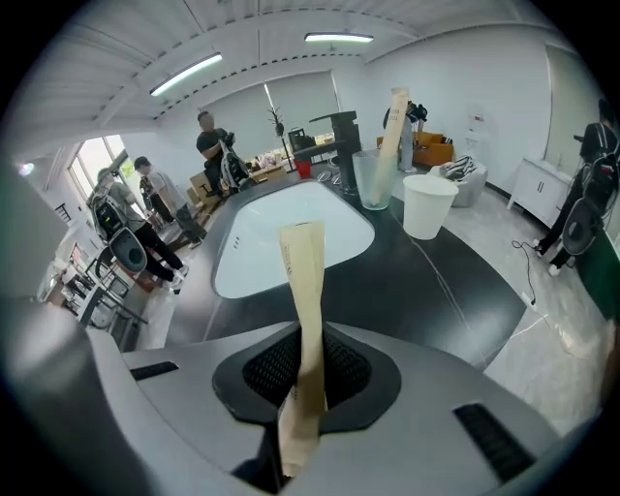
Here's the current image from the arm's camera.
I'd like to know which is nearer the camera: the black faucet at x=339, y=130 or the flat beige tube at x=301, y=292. The flat beige tube.
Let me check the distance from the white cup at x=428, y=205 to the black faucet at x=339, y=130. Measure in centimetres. About 25.1 cm.
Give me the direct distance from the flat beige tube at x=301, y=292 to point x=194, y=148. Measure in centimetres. About 474.0 cm.
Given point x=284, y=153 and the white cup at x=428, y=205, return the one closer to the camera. The white cup at x=428, y=205.
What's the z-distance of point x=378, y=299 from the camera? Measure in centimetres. About 15.2 cm.
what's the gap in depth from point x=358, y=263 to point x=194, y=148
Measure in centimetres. About 249.8 cm.
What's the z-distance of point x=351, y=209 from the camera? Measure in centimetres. About 30.4 cm.
